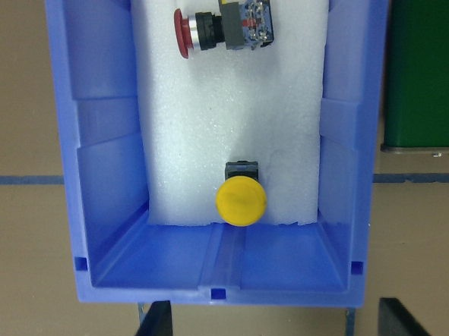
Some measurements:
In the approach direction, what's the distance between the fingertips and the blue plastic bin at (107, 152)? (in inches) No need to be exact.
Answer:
about 4 in
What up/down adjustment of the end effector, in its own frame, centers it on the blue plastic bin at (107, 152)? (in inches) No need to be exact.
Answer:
up by 3 in
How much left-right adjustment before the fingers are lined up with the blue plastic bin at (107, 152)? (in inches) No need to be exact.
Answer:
left by 5 in
